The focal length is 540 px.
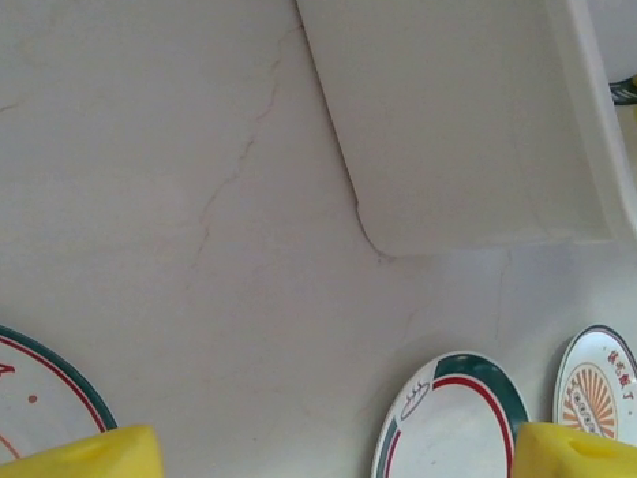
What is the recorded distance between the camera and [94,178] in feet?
0.861

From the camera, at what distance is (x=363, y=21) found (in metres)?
0.312

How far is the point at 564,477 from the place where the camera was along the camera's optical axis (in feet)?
0.243

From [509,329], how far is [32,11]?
40.0 cm

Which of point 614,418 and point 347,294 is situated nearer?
point 347,294

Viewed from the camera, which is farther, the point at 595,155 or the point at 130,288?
the point at 130,288

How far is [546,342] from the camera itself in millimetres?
480

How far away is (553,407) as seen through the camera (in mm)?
472

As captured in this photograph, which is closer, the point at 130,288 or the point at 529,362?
the point at 130,288

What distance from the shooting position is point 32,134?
248 millimetres

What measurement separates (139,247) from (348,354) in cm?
14.7

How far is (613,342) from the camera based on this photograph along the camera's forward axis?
0.528 meters

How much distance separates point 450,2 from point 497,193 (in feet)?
0.317

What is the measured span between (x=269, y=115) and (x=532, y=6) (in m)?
0.161

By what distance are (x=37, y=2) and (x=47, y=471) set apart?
0.253 m

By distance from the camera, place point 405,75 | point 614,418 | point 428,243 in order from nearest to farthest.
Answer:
1. point 405,75
2. point 428,243
3. point 614,418

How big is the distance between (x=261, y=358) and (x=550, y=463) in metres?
0.237

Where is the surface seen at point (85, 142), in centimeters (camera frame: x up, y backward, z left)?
(4.7, -26.2, 11.3)

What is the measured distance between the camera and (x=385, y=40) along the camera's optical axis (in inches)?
11.92

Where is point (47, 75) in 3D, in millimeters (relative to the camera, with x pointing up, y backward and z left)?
(77, -256, 128)

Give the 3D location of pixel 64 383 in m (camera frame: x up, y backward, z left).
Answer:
(-0.061, -0.227, 0.108)

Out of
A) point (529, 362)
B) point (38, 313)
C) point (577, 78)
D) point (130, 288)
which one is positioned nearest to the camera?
point (577, 78)

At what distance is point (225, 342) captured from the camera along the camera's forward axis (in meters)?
0.291
